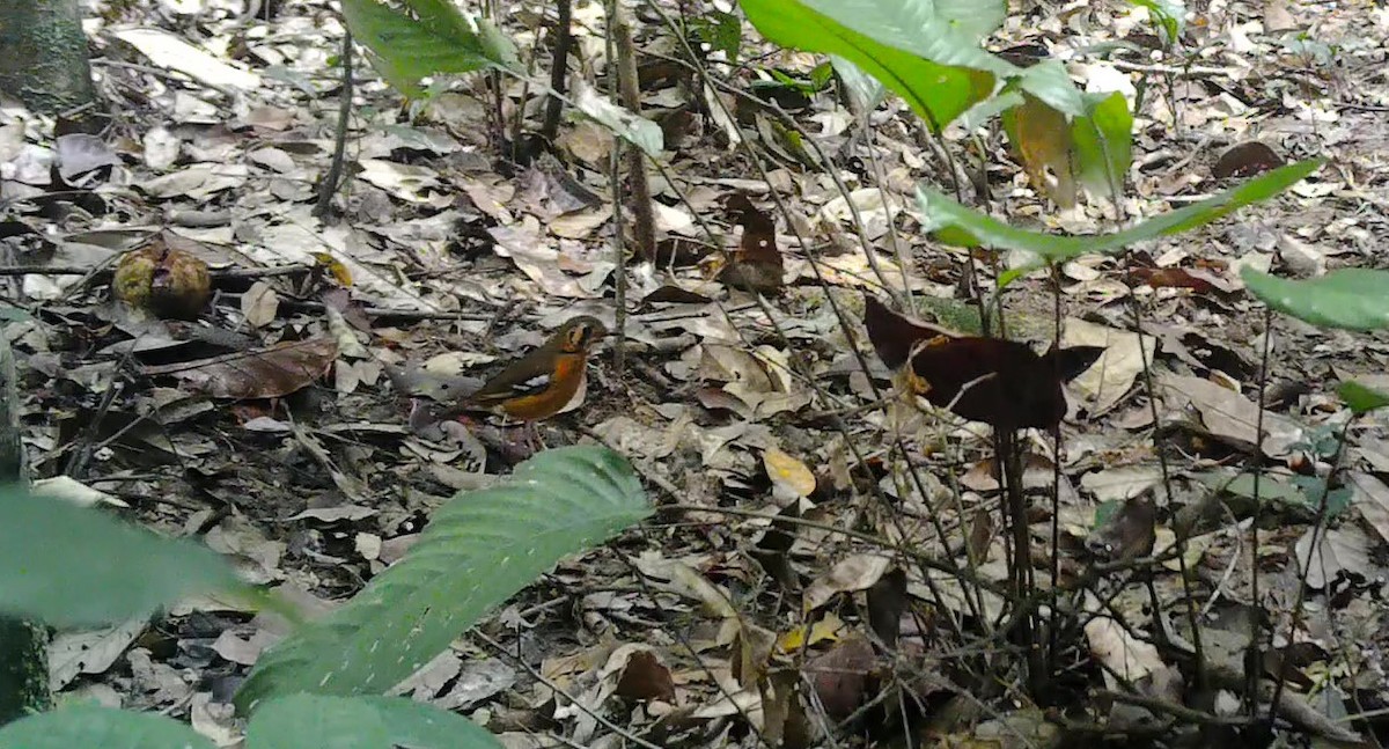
1. How far does the camera sit from the large green leaf located at 456,575?
Around 150 cm.
2. Depth estimate for the spot at pixel 1359,174, please.
Depth: 312 cm.
3. the decaying leaf located at 257,369 or the thin twig located at 338,137 nearer to camera
I'd say the decaying leaf.
4. distance camera the bird located at 541,375
Roughly 213 cm from the viewpoint.
5. Camera-to-spot at pixel 1262,328 range?
Roughly 251 cm from the viewpoint.
